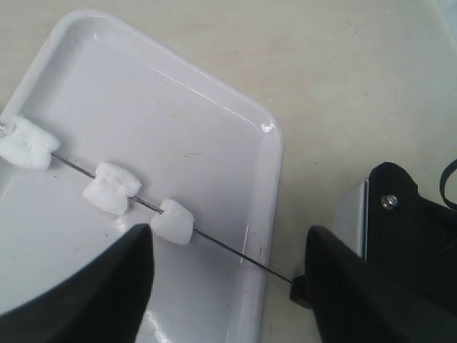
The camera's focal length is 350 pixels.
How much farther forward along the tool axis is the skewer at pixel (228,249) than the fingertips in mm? 112 mm.
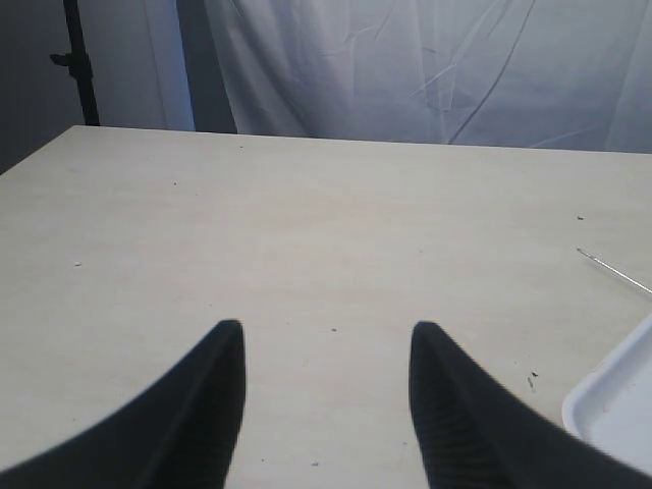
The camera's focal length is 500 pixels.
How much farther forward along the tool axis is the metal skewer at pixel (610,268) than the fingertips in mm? 289 mm.
